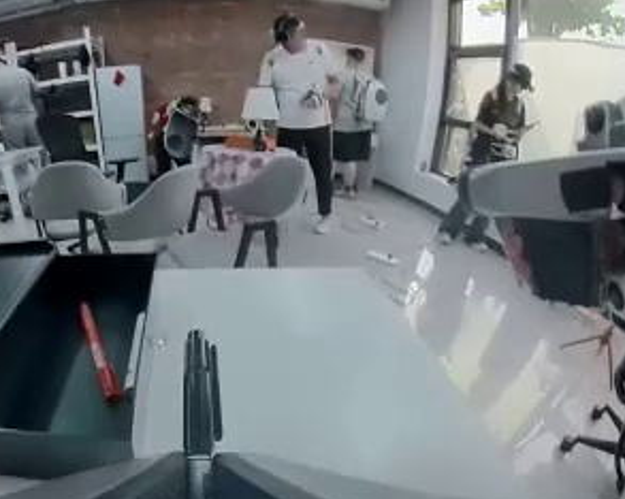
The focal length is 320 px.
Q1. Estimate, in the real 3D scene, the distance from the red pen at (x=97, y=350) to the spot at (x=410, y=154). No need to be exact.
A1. 463 centimeters

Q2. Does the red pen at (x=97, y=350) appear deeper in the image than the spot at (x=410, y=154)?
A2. no

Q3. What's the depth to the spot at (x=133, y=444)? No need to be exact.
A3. 13 centimeters

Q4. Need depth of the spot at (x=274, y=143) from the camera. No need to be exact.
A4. 209 centimeters

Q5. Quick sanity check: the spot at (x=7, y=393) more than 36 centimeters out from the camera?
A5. no

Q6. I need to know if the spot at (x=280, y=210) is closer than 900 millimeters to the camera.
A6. no

